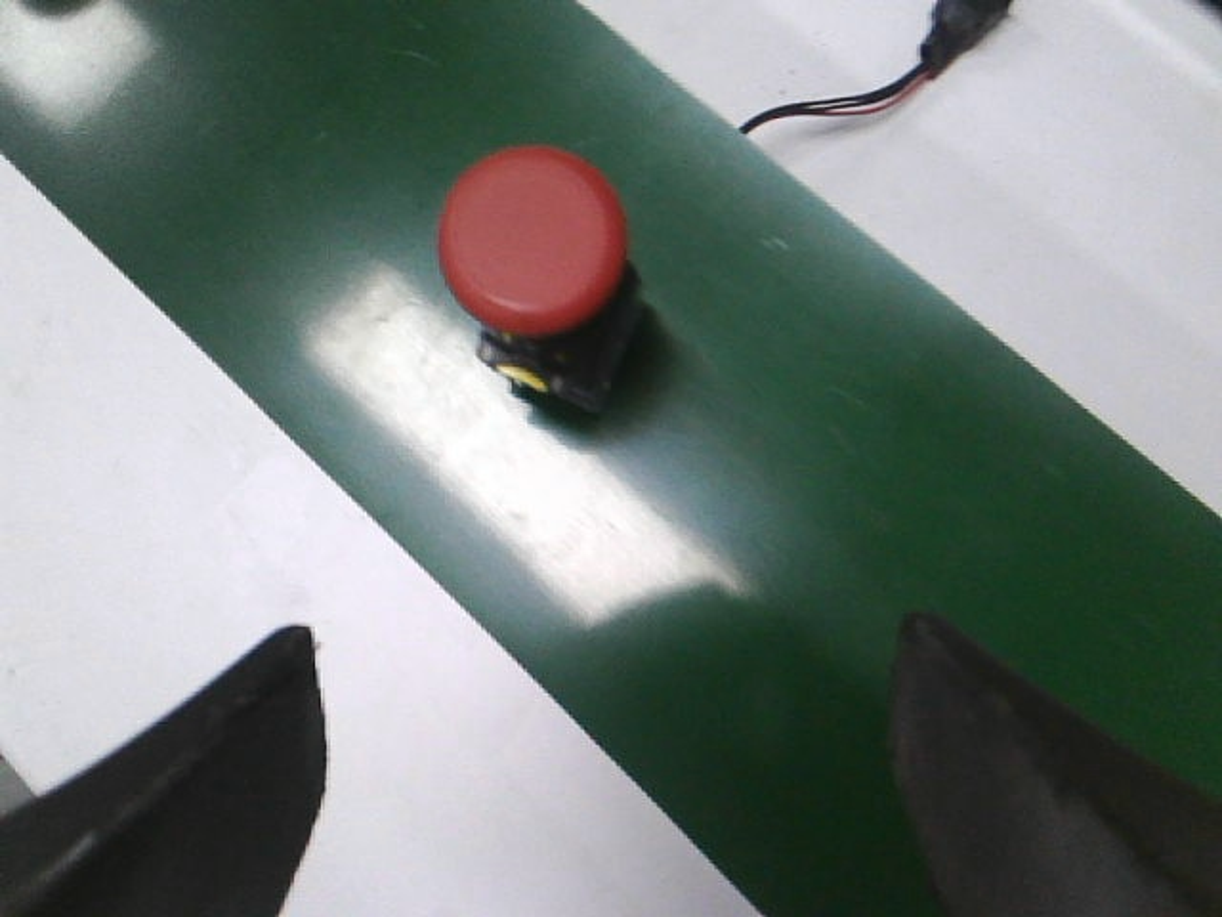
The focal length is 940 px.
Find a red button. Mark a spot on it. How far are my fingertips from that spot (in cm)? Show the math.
Where the fingertips would meet: at (628, 694), depth ≈ 11.7 cm
Red button: at (531, 218), depth ≈ 19.0 cm
Forward = object depth − fingertip depth = 19.0 − 11.7 = 7.3 cm
Right of the fingertips ≈ -1.8 cm
Down from the fingertips ≈ -7.6 cm
Distance = √(forward² + right² + down²) = √(7.3² + (-1.8)² + (-7.6)²) = 10.7 cm
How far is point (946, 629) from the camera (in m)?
0.109
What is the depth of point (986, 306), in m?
0.318
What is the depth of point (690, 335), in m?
0.253
